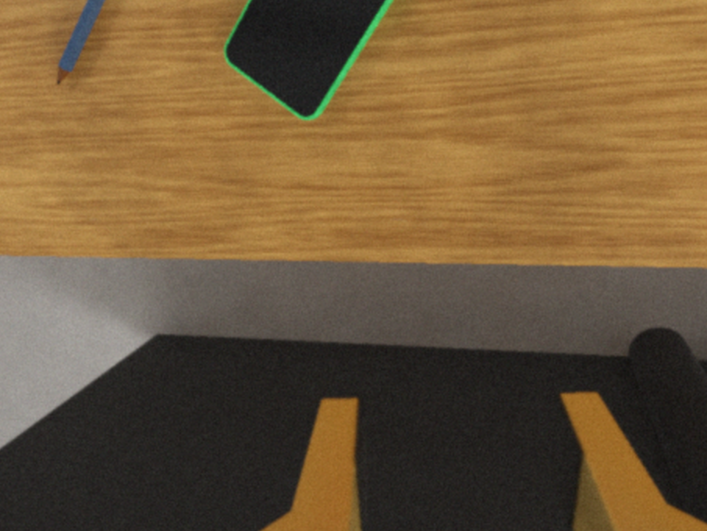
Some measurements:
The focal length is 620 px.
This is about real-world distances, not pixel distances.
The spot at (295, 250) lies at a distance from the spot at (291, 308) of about 73.4 cm.
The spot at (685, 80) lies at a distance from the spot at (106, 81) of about 34.3 cm.
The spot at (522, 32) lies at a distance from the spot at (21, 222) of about 36.4 cm.
